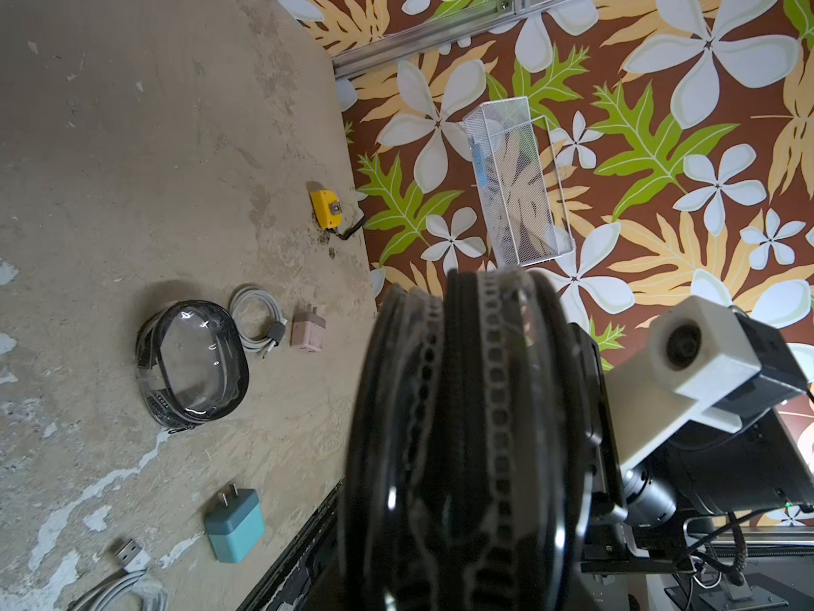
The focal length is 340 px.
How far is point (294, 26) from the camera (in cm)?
57.5
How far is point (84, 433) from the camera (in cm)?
24.4
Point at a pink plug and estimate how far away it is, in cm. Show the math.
Position in the image: (309, 331)
Edge pixels: (304, 349), (312, 306)
Size in the image = √((312 − 304)² + (349 − 306)²) = 44 px
Physical size ≈ 6.0 cm
Depth = focal length × physical size ÷ size in the image = 340 × 6.0 ÷ 44 = 46.4 cm
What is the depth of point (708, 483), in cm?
19.4
